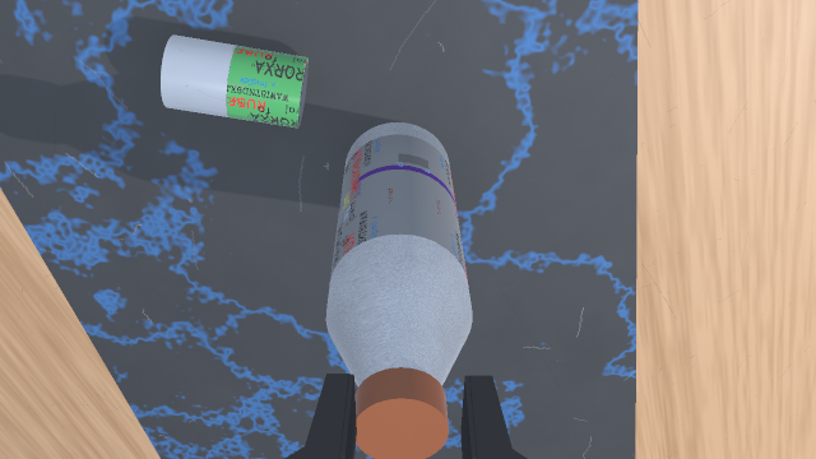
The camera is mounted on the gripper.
I'm aiming for the battery located at (233, 80): left or right from here? Tell me briefly.
Answer: From what I can see, left.
Would the bottle located at (398, 288) remain out ahead of the end effector after it moves 60 millimetres forward? (Y/N)
Answer: Y.
which way to nudge the arm for point (147, 402), left or right
Tell me briefly.
Answer: Confirmed: left.
I want to know the distance between the gripper fingertips and point (718, 349). (in mm) Answer in a sentence.
Answer: I'd put it at 346 millimetres.
Lateral shift needed to align the end effector with the bottle located at (398, 288), in mm? Tell me briefly.
Answer: 4 millimetres left, more or less.
What's the approach distance from the fingertips to point (107, 106), in mm? Answer in a sentence.
Answer: Point (107, 106) is 206 millimetres ahead.
How far laterally do the gripper fingers have to travel to be aligned with point (107, 106), in mm? Tell me briefly.
Answer: 152 millimetres left, roughly.
